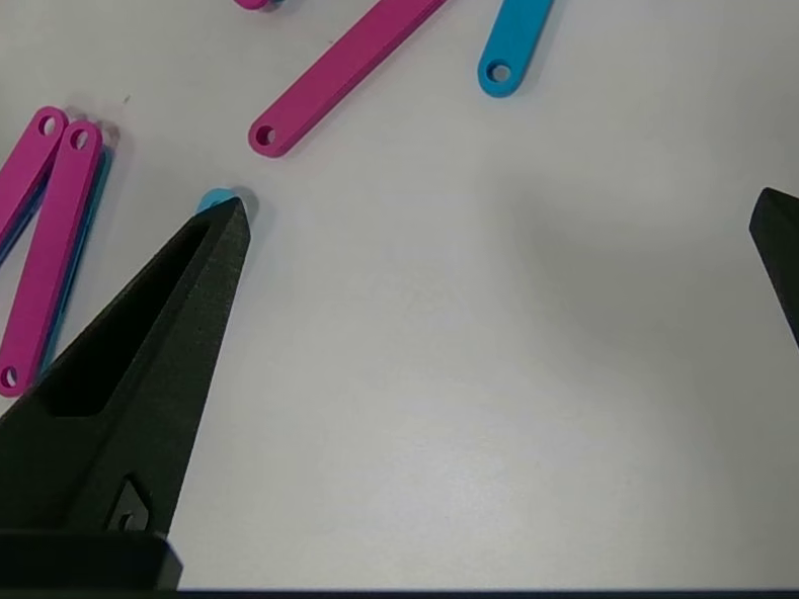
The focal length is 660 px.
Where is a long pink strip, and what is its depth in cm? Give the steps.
Location: (64, 205)
Edges: (8, 395), (88, 121)
Size in the image = √((88 − 8)² + (395 − 121)²) = 285 px
Actual size ≈ 12.8 cm
Distance from the camera = focal length × actual size ÷ size in the image = 660 × 12.8 ÷ 285 = 29.6 cm
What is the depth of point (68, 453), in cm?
7.3
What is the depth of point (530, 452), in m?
0.25
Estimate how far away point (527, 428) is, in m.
0.25
